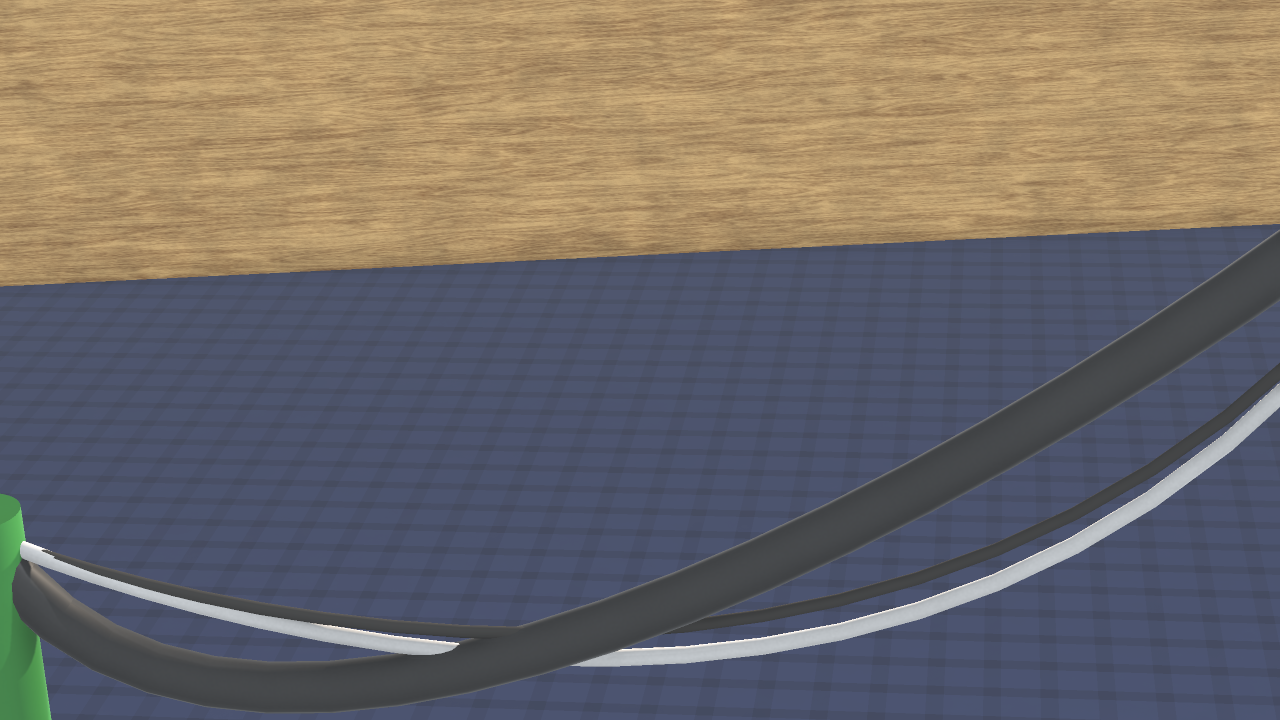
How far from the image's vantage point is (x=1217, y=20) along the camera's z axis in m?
3.61

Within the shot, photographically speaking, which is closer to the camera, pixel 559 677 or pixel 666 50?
pixel 559 677

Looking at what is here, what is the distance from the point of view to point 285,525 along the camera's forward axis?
290.7cm

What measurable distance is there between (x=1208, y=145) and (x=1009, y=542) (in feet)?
10.52

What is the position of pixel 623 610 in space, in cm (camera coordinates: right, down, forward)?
(-0.4, 5.8, 58.7)

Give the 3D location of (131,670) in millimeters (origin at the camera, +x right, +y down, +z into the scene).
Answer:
(-121, 74, 605)

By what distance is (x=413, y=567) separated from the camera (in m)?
2.79

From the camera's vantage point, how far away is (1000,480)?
115.93 inches

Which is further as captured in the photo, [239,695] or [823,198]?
[823,198]

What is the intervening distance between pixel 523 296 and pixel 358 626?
2.97 m

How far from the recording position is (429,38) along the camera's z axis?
11.724ft

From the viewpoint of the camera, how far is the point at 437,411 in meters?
3.20

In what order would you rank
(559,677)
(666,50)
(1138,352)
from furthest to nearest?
1. (666,50)
2. (559,677)
3. (1138,352)

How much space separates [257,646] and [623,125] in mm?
1234

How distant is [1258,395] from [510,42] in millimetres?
3076

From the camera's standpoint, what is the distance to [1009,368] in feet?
10.68

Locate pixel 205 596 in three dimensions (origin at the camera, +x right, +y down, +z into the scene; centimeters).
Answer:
(-10.3, 5.6, 60.0)

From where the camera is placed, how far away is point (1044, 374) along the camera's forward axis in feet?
10.61

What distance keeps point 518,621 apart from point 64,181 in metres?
1.30

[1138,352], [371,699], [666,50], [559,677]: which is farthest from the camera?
[666,50]

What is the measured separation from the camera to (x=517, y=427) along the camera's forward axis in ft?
10.30

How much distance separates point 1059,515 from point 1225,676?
2012 millimetres
